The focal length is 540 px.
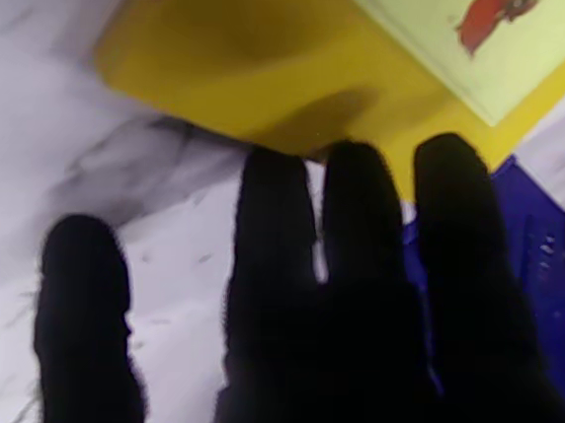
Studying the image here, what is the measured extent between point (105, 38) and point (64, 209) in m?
0.045

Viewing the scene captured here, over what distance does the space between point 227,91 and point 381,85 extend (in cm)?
4.3

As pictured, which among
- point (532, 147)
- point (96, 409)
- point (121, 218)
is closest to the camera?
point (96, 409)

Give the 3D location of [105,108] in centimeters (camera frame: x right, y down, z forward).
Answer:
(-3.5, -2.0, 10.8)

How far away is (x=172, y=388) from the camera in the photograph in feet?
0.782

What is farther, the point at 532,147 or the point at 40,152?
the point at 532,147

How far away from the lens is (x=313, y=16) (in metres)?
0.108

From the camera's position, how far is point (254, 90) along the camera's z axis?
0.115 metres

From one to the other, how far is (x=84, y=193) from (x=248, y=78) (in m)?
0.046

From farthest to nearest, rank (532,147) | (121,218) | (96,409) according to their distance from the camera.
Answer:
(532,147)
(121,218)
(96,409)

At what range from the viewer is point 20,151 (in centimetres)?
10.5

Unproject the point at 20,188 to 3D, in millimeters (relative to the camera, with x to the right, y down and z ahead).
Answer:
(-54, -5, 113)

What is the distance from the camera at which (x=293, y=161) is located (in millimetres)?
133

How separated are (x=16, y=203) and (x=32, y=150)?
1.5 centimetres

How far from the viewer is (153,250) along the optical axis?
0.157 metres

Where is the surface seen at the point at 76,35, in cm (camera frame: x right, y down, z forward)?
(-3.5, -3.0, 9.3)

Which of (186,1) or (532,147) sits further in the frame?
(532,147)

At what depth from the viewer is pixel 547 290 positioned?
0.685 feet

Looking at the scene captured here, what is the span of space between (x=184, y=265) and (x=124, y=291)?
0.062m

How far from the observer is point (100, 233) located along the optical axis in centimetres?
11.5

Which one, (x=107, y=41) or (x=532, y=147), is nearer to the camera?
(x=107, y=41)

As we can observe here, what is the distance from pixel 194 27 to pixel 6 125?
0.038 metres

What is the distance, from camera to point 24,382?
0.587 ft
